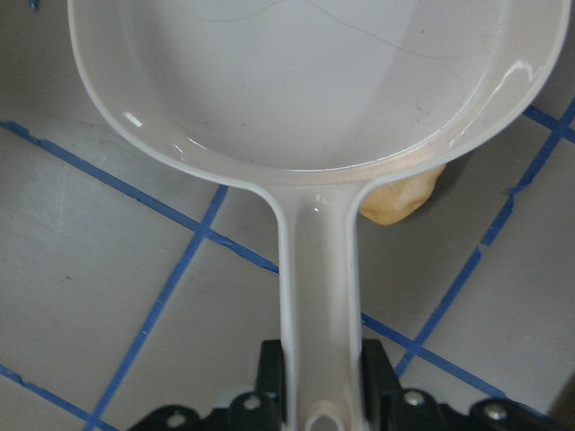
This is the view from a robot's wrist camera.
**Question:** I'm wondering how far pixel (477, 107) is from pixel (66, 180). I need it in cm. Roughly is fine.
**Answer:** 36

**Question:** distance camera pixel (477, 107)
I need it in cm. Roughly is fine.
**Answer:** 21

**Question:** In this picture, how far from the camera is pixel (66, 180) (cm)? Roughly is fine.
**Answer:** 40

**Question:** Guess how far pixel (182, 268) is from the lens. I need it in cm. Roughly is fine.
**Answer:** 41

